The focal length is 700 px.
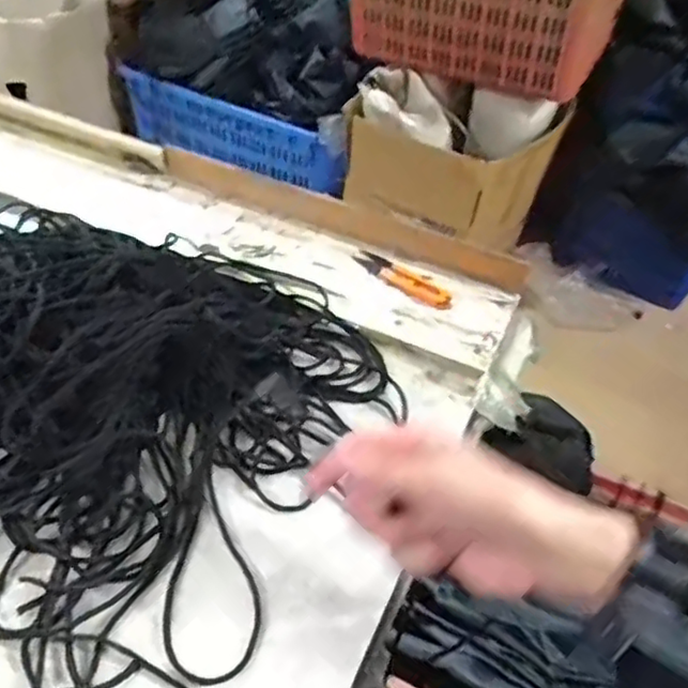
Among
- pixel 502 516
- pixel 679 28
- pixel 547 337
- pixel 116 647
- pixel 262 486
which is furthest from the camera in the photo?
pixel 547 337

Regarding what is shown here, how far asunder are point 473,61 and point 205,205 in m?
0.935

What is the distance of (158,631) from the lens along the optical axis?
38.3 centimetres

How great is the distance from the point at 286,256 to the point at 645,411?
4.090 ft

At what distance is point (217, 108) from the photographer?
1635 mm

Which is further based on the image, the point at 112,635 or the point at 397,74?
the point at 397,74

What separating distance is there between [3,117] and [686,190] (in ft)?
4.135

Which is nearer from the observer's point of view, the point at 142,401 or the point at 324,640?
the point at 324,640

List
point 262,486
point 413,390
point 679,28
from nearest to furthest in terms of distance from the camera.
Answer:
1. point 262,486
2. point 413,390
3. point 679,28

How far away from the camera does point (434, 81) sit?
1.452 m

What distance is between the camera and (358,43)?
5.176 ft

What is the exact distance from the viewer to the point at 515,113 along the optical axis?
4.685 feet

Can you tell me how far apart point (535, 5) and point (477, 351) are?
38.92 inches

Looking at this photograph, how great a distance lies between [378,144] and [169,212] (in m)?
0.850

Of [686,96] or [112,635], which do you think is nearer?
[112,635]

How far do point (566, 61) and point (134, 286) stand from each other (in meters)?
1.246

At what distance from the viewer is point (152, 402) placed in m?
0.477

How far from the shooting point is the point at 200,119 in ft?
5.462

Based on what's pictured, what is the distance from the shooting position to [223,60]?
61.74 inches

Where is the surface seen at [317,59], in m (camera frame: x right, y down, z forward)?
(-0.062, -0.656, 1.617)

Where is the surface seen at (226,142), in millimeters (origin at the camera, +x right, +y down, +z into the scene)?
(-283, -483, 1686)

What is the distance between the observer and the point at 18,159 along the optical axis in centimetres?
71.5

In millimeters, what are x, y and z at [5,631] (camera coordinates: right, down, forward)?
(-182, 155, 378)
